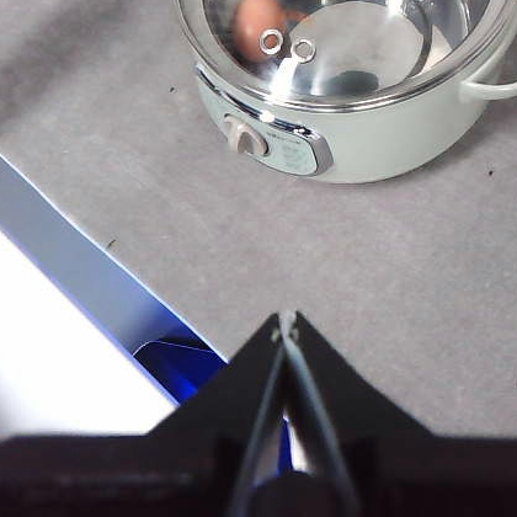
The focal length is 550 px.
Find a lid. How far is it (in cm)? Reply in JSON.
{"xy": [376, 0], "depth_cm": 48.9}
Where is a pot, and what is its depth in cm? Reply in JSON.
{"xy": [376, 129], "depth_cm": 36.7}
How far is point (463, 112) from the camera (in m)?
0.393
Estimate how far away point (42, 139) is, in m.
0.536
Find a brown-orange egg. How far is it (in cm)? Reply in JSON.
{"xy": [259, 20], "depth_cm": 43.3}
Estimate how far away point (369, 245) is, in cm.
45.4
